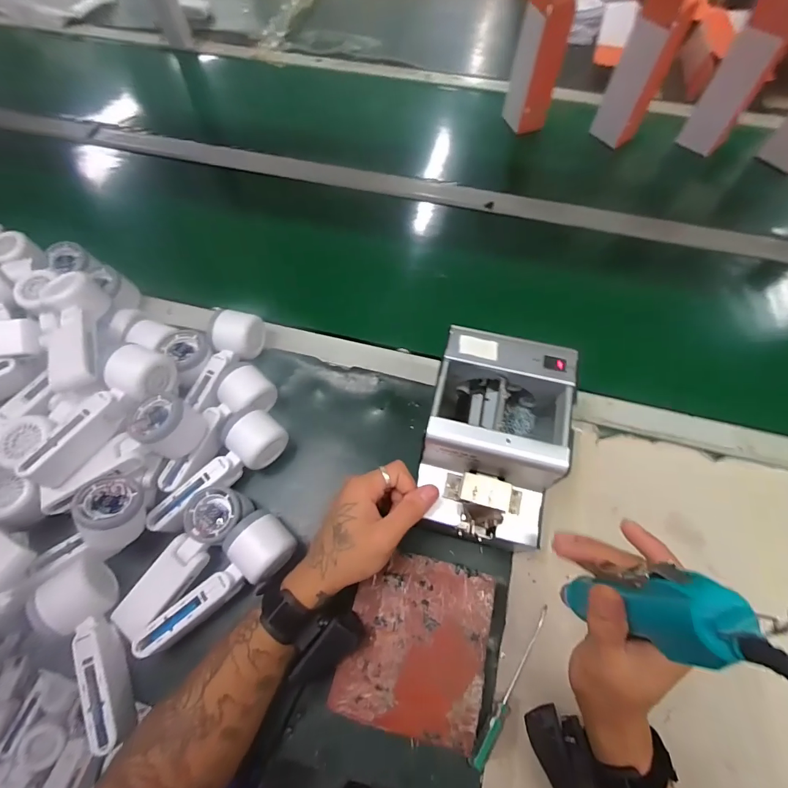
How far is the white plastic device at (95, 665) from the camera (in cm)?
38.8
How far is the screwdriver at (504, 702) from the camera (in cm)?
39.1
